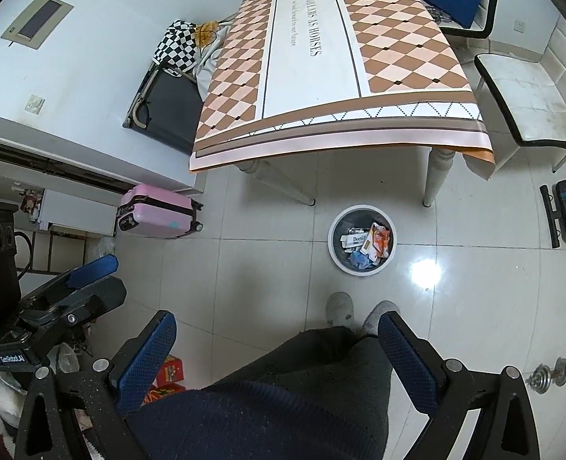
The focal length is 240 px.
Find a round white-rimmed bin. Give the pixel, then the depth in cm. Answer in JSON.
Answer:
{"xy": [333, 251], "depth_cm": 86.1}

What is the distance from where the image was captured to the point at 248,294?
127.8 centimetres

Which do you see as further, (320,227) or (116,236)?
(116,236)

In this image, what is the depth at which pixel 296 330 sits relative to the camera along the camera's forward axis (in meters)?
1.119

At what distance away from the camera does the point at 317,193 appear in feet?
3.940

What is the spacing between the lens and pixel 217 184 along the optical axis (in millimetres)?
1542

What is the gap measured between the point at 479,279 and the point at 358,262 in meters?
0.581

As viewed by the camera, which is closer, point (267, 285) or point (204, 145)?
point (204, 145)

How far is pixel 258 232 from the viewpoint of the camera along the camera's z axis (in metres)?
1.320

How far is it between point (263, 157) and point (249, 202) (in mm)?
873

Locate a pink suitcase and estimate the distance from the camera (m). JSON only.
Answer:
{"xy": [158, 211], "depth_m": 1.244}

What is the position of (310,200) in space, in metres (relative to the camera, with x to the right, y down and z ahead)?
(0.132, -0.139, 1.144)

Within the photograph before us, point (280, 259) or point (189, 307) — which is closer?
point (280, 259)

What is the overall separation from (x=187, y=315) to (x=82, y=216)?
156.5 centimetres

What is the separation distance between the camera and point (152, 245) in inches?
69.97

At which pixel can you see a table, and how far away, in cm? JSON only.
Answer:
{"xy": [338, 73], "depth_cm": 44.5}

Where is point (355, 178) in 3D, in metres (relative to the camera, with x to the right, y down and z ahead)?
(0.351, -0.247, 1.122)

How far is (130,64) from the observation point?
93.3 cm

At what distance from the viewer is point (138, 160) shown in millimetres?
1146

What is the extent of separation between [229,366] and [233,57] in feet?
4.948
